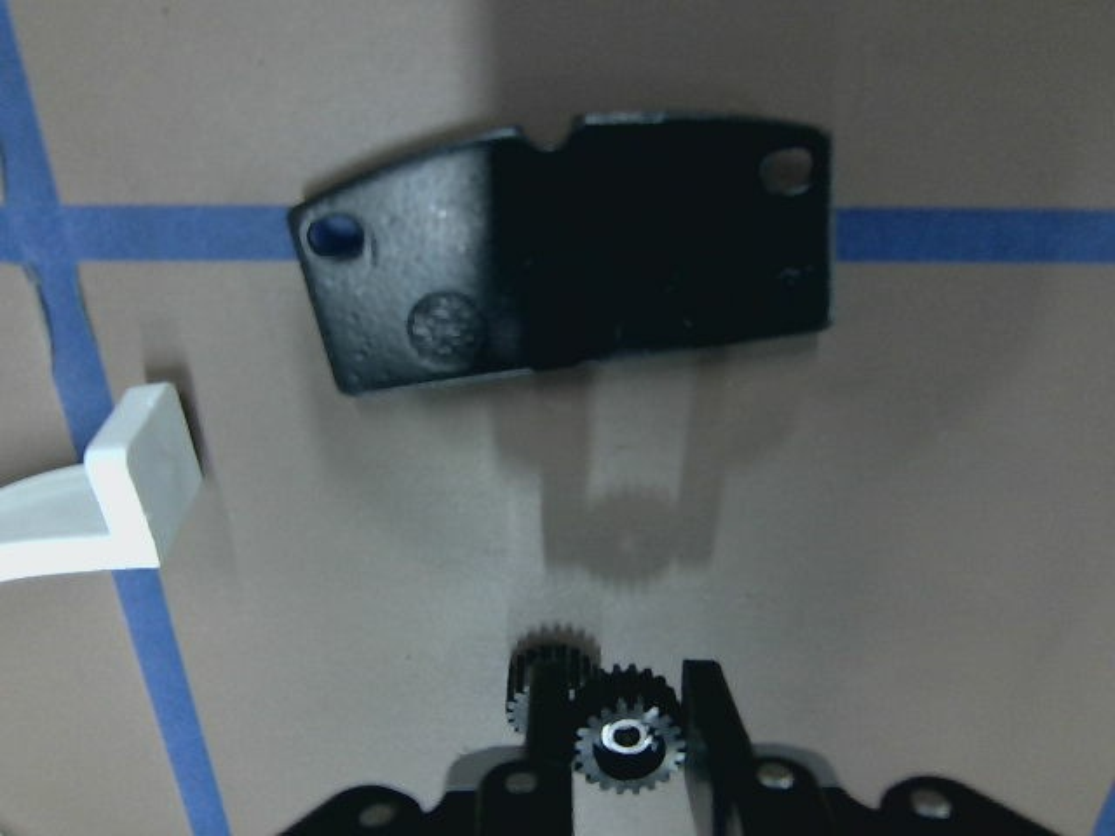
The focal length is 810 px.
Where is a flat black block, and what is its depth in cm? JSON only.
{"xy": [558, 242], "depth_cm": 13.3}
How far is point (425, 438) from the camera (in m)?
0.161
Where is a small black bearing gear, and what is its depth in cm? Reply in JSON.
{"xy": [624, 741], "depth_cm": 15.4}
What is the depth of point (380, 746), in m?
0.199
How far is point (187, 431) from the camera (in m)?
0.156
